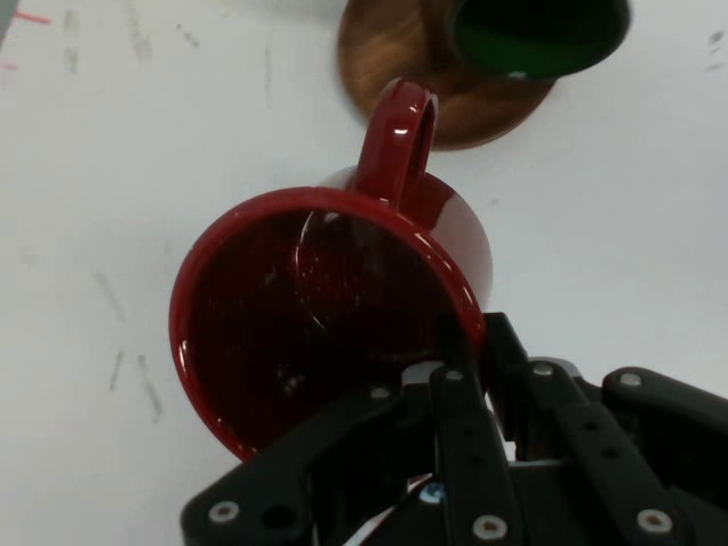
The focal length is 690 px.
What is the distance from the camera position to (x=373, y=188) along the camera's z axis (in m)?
0.191

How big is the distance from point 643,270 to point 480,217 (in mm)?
95

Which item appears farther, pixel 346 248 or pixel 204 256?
pixel 346 248

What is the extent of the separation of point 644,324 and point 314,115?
23.7 cm

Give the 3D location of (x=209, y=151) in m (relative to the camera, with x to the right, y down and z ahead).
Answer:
(-0.102, -0.080, 0.455)

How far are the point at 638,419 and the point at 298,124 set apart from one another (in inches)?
13.60

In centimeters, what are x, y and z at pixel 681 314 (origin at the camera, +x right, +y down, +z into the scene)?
(17.3, 2.3, 37.8)

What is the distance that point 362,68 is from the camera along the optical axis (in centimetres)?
42.7

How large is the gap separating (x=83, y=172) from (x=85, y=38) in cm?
9.8

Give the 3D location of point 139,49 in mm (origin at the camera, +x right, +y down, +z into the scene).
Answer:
(-155, -153, 477)

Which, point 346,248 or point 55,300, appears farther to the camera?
point 55,300

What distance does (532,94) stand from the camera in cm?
40.3

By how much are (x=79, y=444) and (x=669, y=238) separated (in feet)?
1.222

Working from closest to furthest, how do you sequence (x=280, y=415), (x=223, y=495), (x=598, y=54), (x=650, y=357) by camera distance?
(x=223, y=495) < (x=280, y=415) < (x=598, y=54) < (x=650, y=357)

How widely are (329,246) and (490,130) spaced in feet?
0.637

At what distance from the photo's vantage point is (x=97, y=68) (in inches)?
18.94

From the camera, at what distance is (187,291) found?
19.9cm

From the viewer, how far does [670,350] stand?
14.80 inches

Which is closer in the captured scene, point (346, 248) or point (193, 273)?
point (193, 273)

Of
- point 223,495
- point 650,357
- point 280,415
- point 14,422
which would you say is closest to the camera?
point 223,495

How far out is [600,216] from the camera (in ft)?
1.300

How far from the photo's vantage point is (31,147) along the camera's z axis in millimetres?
483

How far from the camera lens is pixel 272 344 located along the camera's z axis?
0.248 m
